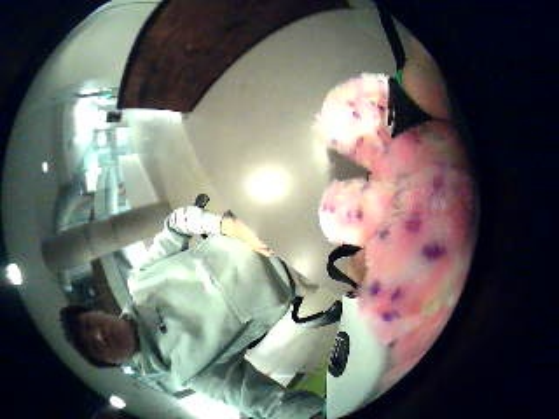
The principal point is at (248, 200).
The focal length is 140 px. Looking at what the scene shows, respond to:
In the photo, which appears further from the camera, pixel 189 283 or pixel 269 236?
pixel 189 283

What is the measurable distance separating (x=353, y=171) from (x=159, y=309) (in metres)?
0.45

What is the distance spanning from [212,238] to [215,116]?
0.39 metres

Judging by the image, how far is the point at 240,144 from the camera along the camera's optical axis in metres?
0.18

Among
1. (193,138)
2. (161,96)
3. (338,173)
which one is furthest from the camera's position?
(193,138)

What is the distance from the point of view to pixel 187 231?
1.410 feet

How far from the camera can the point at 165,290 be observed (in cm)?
27.0

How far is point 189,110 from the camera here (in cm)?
22.3

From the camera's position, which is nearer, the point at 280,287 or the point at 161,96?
the point at 161,96

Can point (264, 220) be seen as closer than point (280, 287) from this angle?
Yes

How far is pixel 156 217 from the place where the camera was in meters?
2.25

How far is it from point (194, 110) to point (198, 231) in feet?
1.11

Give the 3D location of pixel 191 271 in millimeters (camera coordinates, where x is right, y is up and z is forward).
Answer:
(-159, -200, 333)

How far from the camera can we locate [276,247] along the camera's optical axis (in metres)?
0.18

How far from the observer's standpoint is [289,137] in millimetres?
135

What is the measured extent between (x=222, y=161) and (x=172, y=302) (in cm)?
34.9

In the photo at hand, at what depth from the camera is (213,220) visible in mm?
387

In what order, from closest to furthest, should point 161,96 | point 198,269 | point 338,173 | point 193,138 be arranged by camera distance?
point 338,173 < point 161,96 < point 193,138 < point 198,269

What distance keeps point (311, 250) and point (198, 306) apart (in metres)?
0.30

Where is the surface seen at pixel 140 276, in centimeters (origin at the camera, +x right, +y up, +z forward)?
(-32.5, -23.3, 30.2)

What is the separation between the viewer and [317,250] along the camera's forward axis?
14.1 cm

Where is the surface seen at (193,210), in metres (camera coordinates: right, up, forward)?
(-0.181, -0.033, 0.426)

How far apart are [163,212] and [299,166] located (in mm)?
2829
